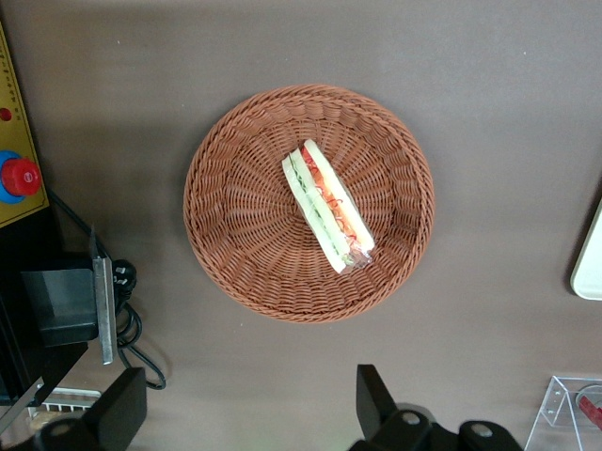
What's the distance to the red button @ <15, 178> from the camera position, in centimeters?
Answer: 38.6
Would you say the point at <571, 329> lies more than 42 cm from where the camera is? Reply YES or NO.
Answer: YES
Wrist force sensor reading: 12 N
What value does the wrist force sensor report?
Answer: 12 N
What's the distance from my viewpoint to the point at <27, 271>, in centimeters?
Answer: 42.2
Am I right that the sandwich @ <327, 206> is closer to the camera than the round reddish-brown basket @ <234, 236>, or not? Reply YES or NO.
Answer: YES
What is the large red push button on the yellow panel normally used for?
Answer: Emergency stopping of a machine
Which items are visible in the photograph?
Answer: A wrapped sandwich in a round wicker basket, a yellow control panel with a red button, a black cable, a white object at the right edge, a clear container and black gripper parts are visible.
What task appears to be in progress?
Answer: Picking or placing a packaged food item
